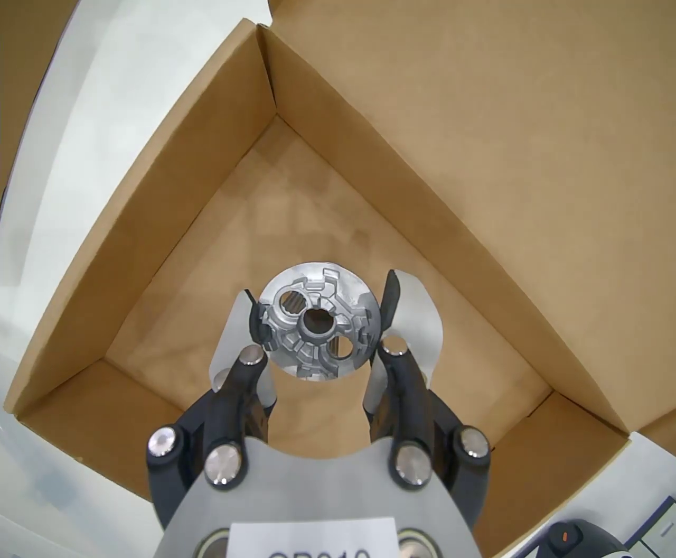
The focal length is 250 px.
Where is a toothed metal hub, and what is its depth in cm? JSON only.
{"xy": [322, 314], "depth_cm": 11.4}
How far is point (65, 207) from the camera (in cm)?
15.2
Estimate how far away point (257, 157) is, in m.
0.148
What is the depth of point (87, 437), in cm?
13.1
